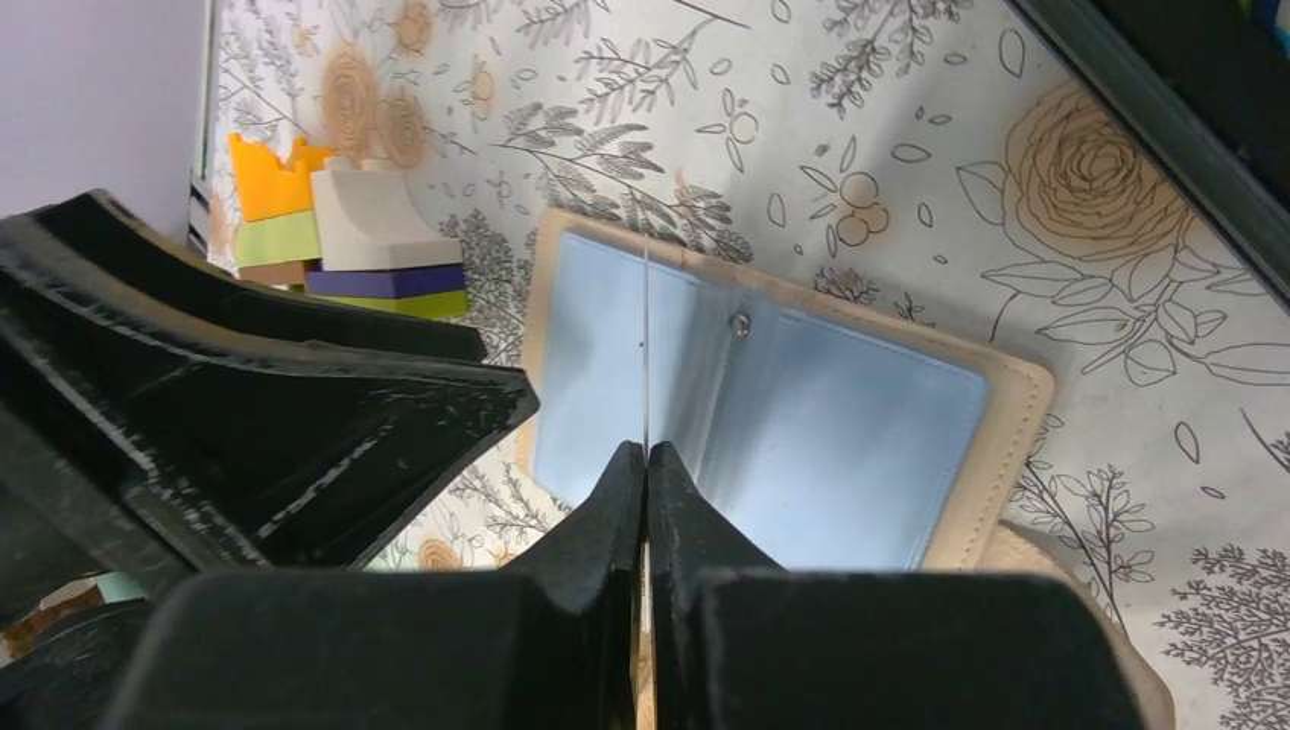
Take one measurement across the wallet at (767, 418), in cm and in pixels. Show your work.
True span ≈ 15.6 cm
Endpoints: (524, 343), (1008, 492)
Span in the image = √((1008 - 524)² + (492 - 343)²) = 506 px
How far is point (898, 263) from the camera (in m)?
0.162
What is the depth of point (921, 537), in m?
0.160
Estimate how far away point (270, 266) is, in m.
0.288
